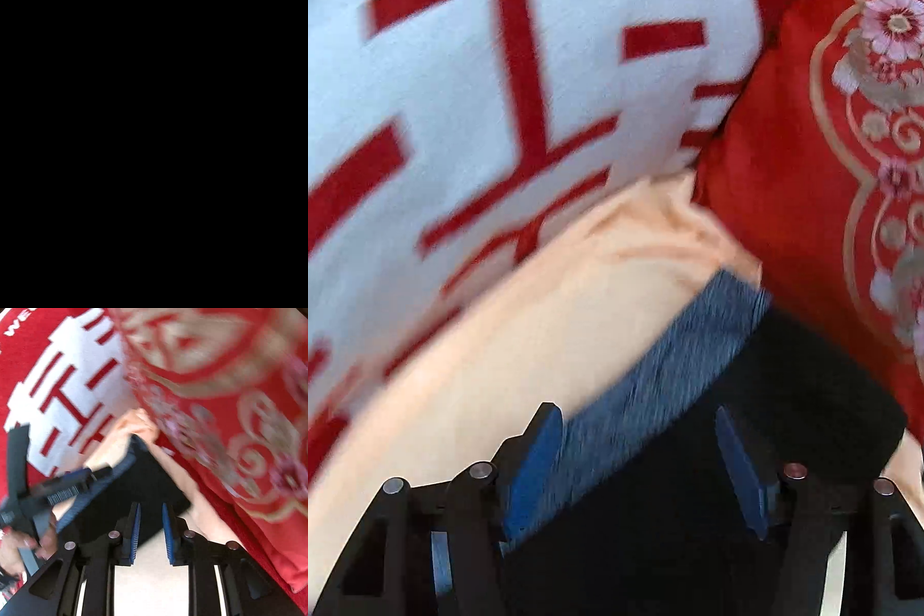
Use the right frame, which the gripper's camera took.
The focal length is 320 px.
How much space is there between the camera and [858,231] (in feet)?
0.431

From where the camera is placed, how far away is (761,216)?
0.177 meters

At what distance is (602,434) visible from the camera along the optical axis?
14.8 cm

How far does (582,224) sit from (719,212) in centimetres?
9.2

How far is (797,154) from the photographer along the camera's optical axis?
14.8 centimetres

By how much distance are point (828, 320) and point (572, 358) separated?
156 mm

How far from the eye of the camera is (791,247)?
0.550 ft

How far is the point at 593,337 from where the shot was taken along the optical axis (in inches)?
6.86

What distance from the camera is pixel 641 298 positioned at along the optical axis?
185mm

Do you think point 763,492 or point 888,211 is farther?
point 888,211

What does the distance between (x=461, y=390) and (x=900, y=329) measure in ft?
0.824

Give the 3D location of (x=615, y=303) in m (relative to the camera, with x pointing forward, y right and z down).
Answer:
(0.183, 0.000, -0.002)

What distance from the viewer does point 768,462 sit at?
71 millimetres

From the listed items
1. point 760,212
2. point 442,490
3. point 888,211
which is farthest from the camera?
point 760,212

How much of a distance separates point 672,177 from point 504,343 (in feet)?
0.533

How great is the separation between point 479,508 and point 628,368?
113mm

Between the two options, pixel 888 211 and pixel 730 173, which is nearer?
pixel 888 211

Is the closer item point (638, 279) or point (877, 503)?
point (877, 503)

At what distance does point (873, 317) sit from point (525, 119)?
0.698 feet

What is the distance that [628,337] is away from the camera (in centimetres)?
17.5

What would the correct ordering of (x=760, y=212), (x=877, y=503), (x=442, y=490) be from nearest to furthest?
(x=877, y=503) < (x=442, y=490) < (x=760, y=212)

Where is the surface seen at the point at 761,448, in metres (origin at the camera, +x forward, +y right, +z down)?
(0.078, 0.042, 0.040)

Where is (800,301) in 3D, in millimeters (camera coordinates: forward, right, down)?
(175, 115, -6)
